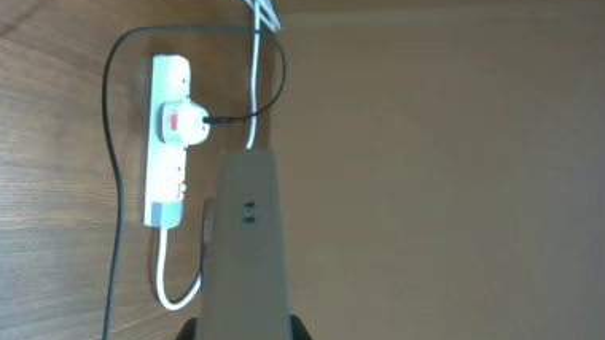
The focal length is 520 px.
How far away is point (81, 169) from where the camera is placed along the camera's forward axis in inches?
18.63

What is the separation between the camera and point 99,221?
0.51 metres

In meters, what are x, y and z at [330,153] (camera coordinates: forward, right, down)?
(0.950, 0.047, -0.031)

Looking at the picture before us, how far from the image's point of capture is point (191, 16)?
0.67 metres

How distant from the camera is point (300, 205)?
95.8cm

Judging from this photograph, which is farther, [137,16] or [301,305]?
[301,305]

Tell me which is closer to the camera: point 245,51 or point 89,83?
point 89,83

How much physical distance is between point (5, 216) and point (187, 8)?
0.37 meters

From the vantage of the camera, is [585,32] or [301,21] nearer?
[585,32]

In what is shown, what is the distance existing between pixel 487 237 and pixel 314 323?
1.089 feet

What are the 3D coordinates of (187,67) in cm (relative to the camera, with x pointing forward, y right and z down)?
(61.6, -14.2, -12.5)

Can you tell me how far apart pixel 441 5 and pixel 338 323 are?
584 mm

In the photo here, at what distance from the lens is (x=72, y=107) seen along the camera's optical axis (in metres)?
0.46

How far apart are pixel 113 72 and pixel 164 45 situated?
107 millimetres

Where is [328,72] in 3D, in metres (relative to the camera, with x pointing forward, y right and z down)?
(0.957, 0.045, -0.180)

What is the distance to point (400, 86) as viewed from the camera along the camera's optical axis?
36.53 inches

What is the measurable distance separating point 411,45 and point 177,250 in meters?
0.55

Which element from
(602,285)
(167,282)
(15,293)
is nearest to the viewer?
(15,293)

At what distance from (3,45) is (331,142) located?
0.64 meters

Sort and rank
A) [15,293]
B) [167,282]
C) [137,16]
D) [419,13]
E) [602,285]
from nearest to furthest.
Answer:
[15,293], [137,16], [167,282], [602,285], [419,13]

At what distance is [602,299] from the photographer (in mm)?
841

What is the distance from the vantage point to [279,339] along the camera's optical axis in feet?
0.25

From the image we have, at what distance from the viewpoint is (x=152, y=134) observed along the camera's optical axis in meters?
0.58
